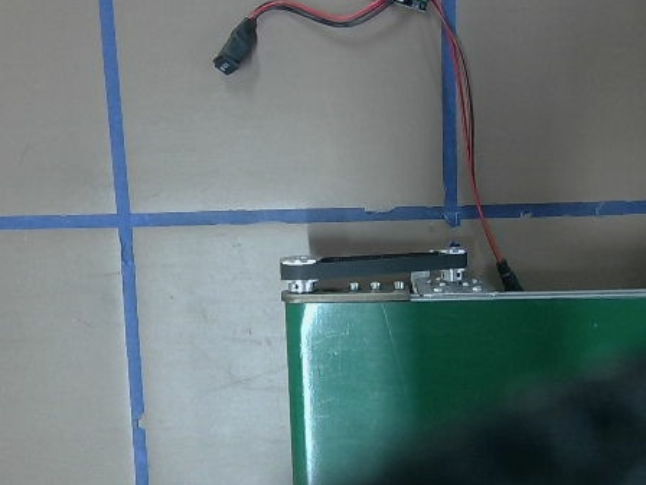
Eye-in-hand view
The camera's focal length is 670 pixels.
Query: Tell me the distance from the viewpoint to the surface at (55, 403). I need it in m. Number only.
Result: 0.521
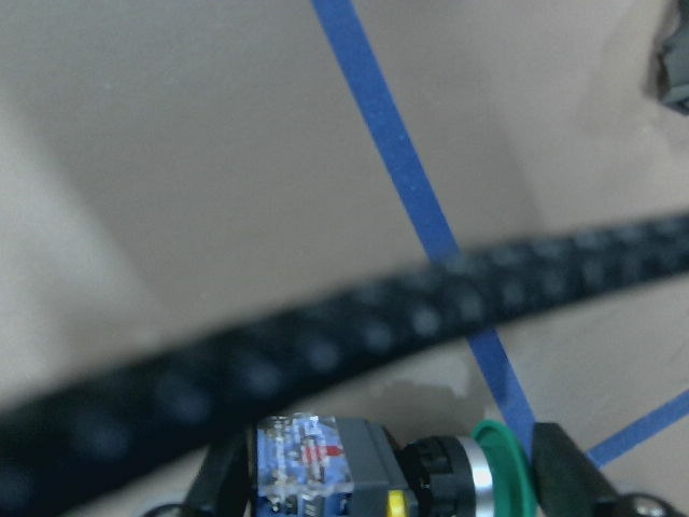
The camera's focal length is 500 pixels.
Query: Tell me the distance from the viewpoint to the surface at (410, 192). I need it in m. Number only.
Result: 0.149
